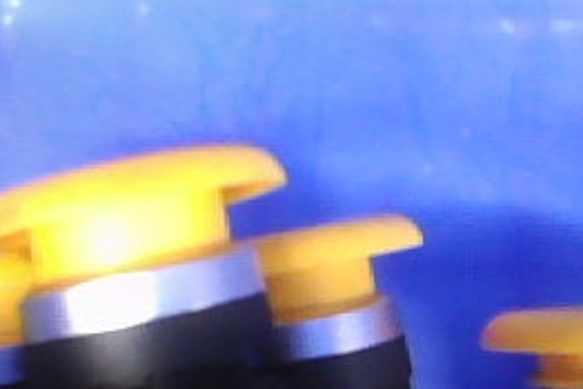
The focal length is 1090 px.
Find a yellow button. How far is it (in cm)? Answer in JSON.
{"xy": [147, 210], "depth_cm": 11.8}
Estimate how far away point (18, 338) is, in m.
0.142
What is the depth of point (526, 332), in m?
0.153
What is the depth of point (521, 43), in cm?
18.2
